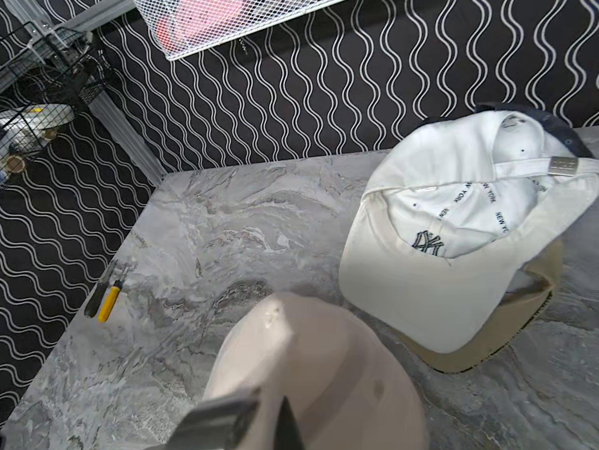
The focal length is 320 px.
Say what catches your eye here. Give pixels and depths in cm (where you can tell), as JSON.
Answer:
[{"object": "beige cap", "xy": [488, 338], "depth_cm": 35.1}, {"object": "silver adjustable buckle", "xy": [219, 428]}, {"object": "white New York cap", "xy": [449, 229], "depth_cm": 39.7}]

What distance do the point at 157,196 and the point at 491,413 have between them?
835 millimetres

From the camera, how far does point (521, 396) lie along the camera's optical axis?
0.364 m

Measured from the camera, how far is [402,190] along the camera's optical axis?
39.7 cm

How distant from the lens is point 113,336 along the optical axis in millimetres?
604

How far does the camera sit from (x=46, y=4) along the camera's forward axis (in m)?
0.645

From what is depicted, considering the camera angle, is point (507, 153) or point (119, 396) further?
point (119, 396)

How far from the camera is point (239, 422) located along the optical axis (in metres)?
0.072

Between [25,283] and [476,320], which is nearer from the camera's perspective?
[476,320]

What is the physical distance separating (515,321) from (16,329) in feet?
2.848

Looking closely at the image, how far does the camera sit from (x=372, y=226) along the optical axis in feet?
1.338

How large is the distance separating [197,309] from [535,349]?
19.48 inches

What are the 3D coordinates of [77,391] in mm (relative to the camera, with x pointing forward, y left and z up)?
(552, 411, -284)

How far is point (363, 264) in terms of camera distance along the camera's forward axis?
0.422m

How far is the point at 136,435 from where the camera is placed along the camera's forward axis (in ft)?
1.525

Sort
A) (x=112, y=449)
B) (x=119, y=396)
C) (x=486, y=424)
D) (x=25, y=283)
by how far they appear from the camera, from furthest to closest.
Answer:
(x=25, y=283)
(x=119, y=396)
(x=112, y=449)
(x=486, y=424)

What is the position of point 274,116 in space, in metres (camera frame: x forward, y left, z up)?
(0.713, 0.061, 0.222)

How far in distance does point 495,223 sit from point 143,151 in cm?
86.9
